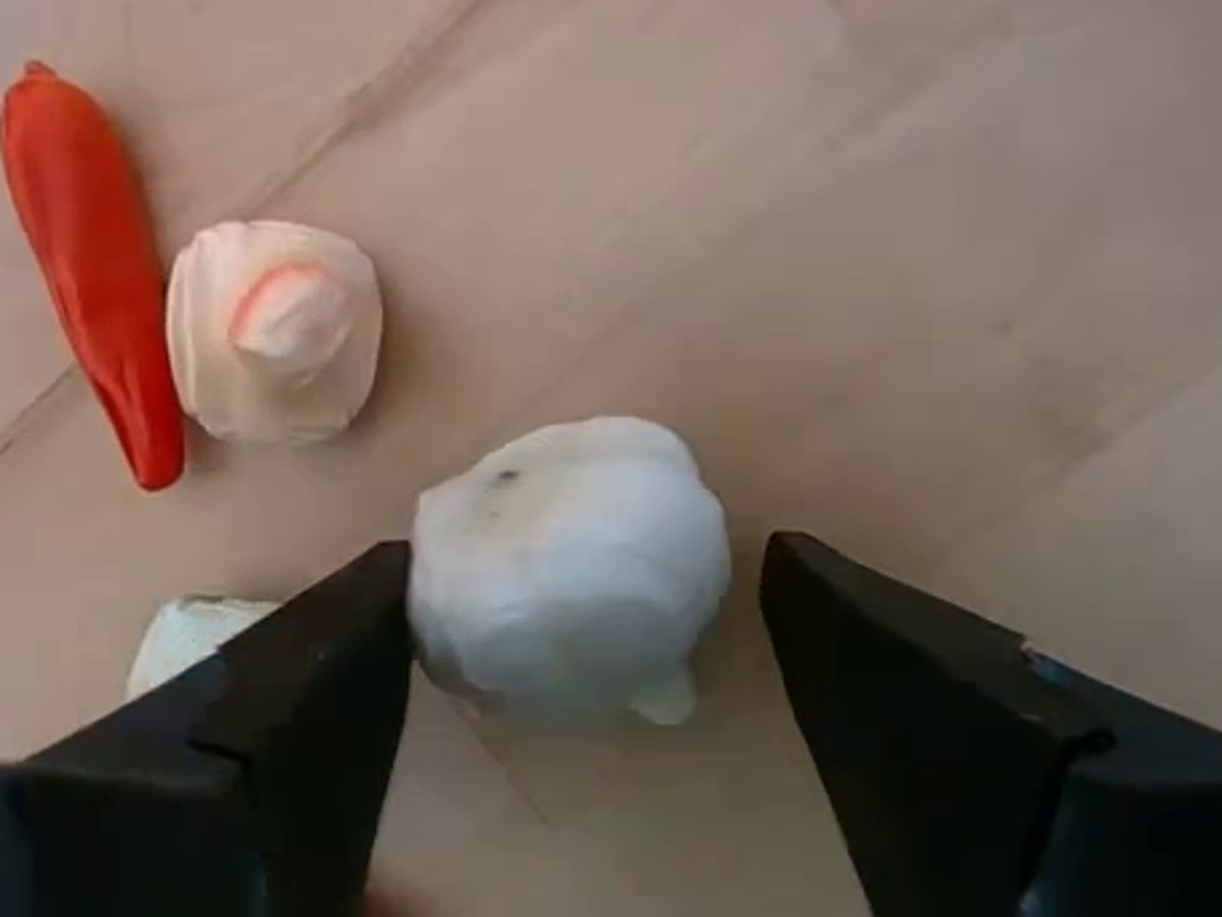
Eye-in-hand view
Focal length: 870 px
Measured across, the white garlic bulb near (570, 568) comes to 3.4 centimetres.
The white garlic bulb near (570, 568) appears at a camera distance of 8.8 centimetres.
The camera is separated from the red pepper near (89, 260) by 11.2 centimetres.
